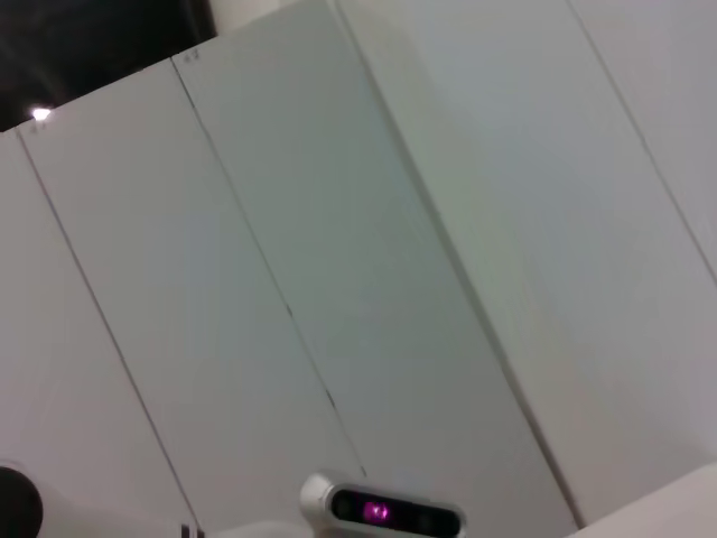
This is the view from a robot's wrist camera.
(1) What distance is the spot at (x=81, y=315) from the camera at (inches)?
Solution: Maybe 60.0 inches.
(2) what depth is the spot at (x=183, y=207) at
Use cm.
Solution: Estimated at 154.5 centimeters.
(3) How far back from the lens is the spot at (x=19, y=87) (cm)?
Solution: Looks like 460.9 centimeters.
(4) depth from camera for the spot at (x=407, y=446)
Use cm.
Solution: That's 151.0 centimeters.
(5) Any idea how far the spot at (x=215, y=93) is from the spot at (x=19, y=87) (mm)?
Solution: They're about 3733 millimeters apart.
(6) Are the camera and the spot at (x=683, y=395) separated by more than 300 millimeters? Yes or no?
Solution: yes
